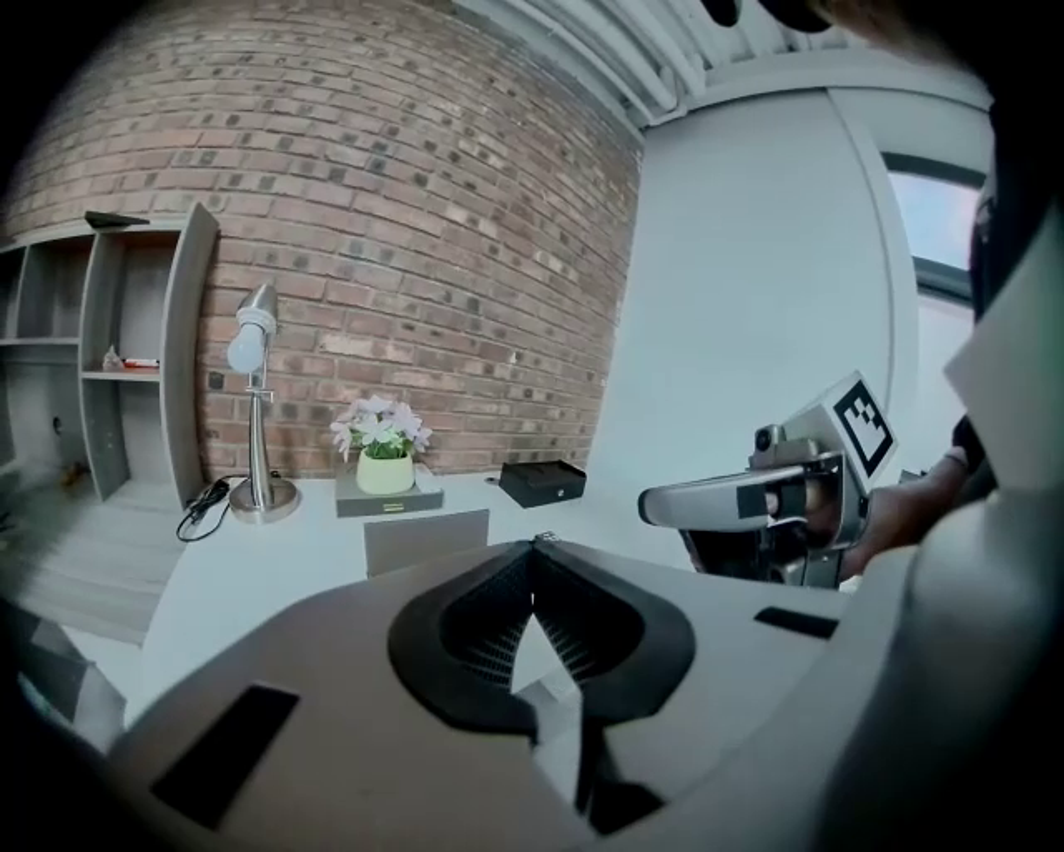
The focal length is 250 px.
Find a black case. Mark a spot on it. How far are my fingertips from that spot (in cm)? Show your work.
Where the fingertips would meet: pixel (546, 538), depth ≈ 11.0 cm
Black case: pixel (537, 483), depth ≈ 68.1 cm
Forward = object depth - fingertip depth = 68.1 - 11.0 = 57.1 cm
Right of the fingertips ≈ 1.6 cm
Down from the fingertips ≈ 11.4 cm
Distance = √(forward² + right² + down²) = √(57.1² + 1.6² + 11.4²) = 58.2 cm
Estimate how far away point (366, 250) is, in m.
0.469
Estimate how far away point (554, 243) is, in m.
0.776
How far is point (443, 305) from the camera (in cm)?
62.6
